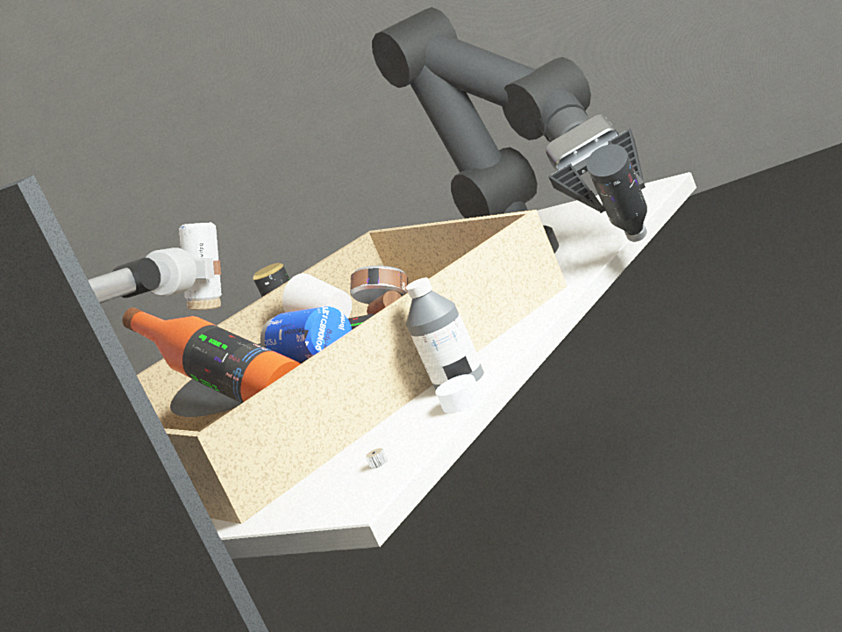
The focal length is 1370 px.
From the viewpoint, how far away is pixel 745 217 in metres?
4.522

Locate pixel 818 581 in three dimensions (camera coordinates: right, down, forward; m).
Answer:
(0.709, 0.473, 2.451)

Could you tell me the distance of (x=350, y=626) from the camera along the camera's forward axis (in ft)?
9.905

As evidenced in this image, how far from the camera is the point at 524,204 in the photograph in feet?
6.916

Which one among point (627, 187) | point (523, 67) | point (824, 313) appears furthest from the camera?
point (824, 313)

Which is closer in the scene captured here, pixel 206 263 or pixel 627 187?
pixel 627 187

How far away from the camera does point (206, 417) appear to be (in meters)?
2.024

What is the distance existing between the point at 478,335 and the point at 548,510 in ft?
4.562

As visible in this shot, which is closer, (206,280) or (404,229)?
(404,229)

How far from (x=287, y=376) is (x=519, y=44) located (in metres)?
3.469

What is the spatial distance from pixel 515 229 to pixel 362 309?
0.403 meters

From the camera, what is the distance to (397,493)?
1508 millimetres

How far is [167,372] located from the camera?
1988mm

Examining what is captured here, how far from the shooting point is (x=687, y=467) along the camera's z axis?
10.038ft

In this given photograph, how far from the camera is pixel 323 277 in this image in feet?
7.065

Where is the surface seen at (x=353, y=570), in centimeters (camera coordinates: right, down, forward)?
(-16.0, 60.6, 326.9)

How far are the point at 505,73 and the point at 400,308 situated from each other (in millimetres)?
460
